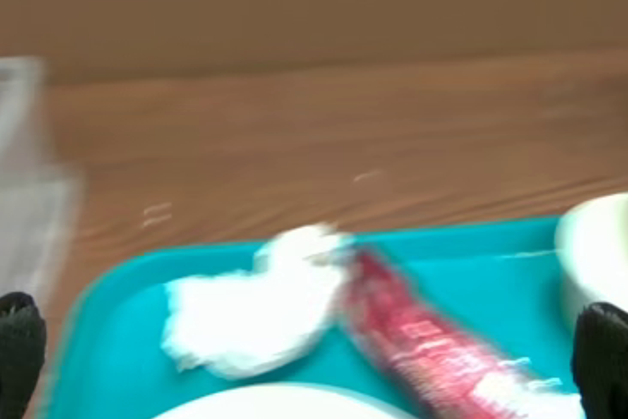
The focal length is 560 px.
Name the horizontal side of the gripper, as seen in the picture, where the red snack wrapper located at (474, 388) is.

right

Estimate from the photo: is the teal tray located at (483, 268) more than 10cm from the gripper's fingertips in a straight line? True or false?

true

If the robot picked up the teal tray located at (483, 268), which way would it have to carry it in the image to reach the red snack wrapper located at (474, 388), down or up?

down

